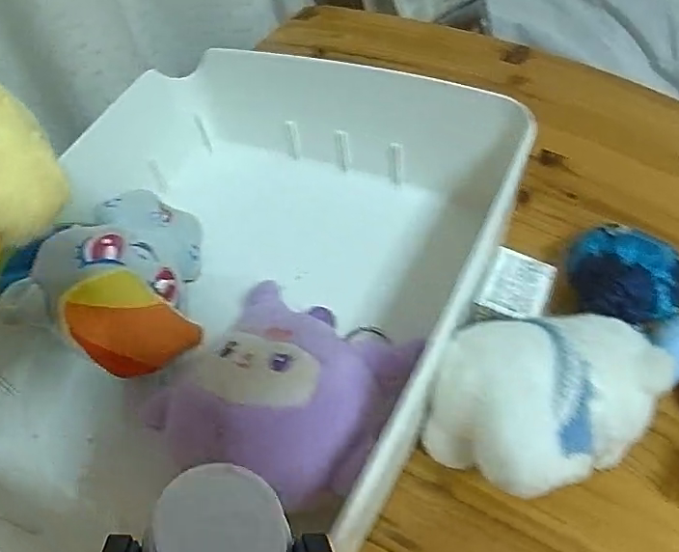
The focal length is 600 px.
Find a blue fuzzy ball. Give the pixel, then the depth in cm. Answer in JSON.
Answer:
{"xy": [629, 271], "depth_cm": 28.6}

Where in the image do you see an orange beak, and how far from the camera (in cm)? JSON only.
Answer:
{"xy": [113, 286], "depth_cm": 26.4}

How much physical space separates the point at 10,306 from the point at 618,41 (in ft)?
2.308

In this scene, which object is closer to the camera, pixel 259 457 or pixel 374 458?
pixel 374 458

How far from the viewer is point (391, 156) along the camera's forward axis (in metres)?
0.368

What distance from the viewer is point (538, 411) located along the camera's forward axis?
213mm

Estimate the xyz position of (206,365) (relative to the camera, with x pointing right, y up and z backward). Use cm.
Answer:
(-5.6, -3.7, -24.6)

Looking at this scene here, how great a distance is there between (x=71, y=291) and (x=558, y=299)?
257 millimetres

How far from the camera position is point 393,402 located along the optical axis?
248 millimetres

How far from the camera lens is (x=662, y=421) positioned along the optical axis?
0.899 feet

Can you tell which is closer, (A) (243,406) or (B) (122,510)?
(A) (243,406)

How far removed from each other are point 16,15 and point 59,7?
0.116 feet

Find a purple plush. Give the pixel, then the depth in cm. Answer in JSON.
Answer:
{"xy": [277, 392], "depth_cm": 22.5}

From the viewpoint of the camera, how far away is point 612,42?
63.5 centimetres

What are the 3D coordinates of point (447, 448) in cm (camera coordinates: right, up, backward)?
(4.7, -7.1, -24.3)

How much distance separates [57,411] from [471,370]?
0.228 meters

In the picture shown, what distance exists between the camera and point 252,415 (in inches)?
8.66

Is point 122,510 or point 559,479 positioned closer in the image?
point 559,479

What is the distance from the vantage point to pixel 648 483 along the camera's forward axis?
25.4 centimetres

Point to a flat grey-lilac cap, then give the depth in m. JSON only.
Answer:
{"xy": [218, 537], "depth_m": 0.101}

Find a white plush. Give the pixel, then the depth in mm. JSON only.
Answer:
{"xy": [547, 392], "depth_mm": 217}

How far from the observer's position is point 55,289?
0.866 feet
